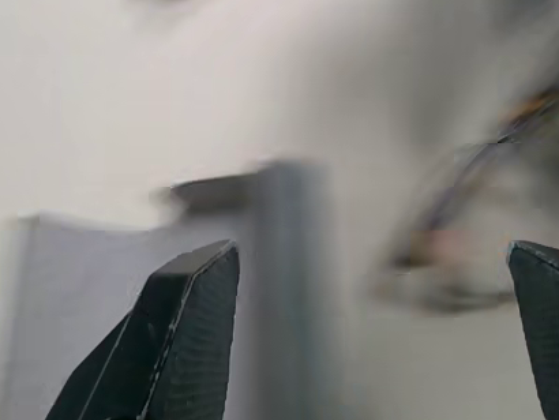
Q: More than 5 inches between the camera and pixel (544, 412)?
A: no
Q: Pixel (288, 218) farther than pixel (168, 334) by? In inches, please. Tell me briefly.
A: 5.2 inches farther.
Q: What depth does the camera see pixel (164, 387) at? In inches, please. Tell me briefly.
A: 2.6 inches.
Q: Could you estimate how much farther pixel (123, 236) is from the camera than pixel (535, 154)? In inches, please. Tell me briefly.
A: Around 1.9 inches, I think.
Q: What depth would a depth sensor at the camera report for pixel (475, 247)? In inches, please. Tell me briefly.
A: Pixel (475, 247) sits about 6.8 inches away.
